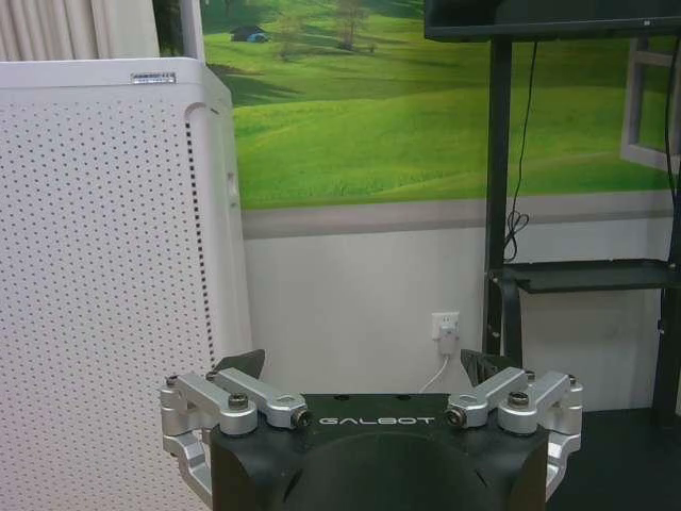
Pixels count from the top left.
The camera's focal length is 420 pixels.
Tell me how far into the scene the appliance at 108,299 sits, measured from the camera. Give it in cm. About 73.8 cm.
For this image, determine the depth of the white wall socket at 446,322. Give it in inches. About 50.1 in from the camera.
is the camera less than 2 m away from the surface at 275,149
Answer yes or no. yes
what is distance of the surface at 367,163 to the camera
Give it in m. About 1.178 m from the camera.
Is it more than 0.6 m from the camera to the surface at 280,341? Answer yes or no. yes
